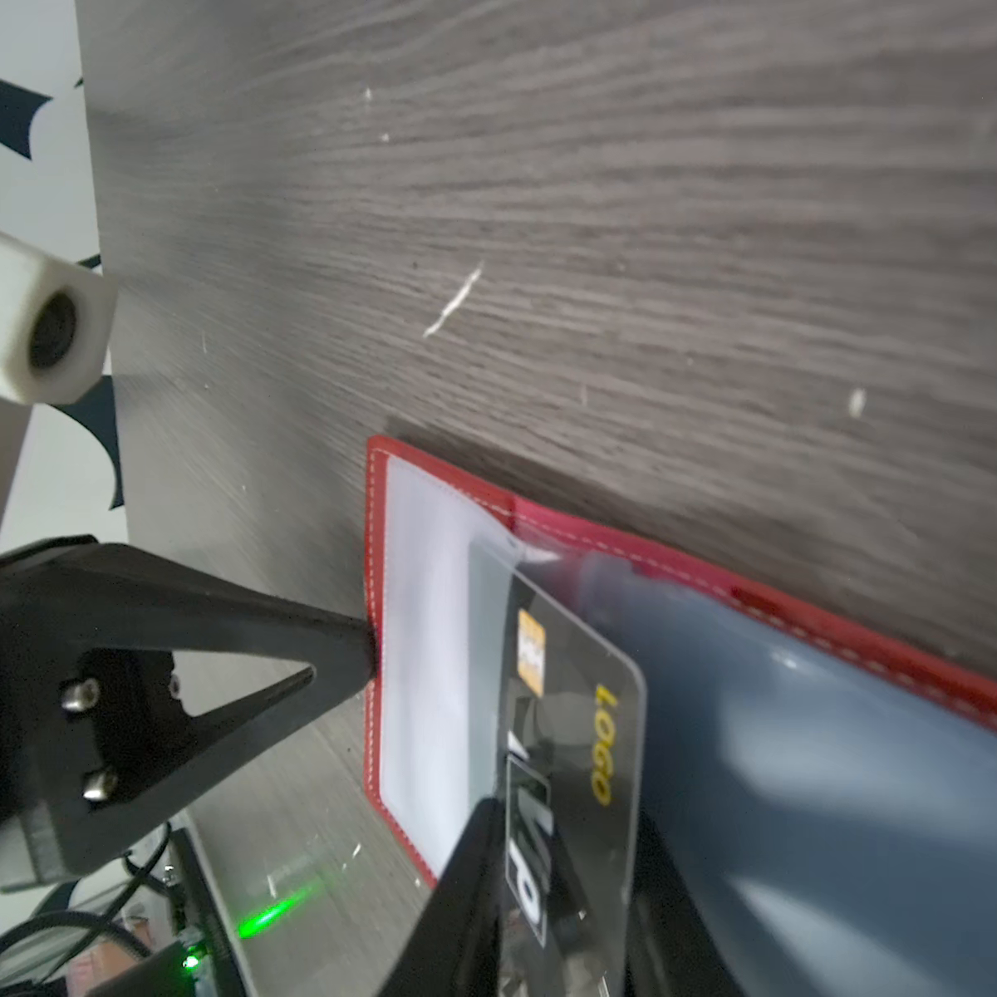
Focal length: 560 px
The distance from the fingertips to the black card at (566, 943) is 20 mm.
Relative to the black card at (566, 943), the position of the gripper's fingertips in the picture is higher.
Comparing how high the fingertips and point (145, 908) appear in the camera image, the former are higher.
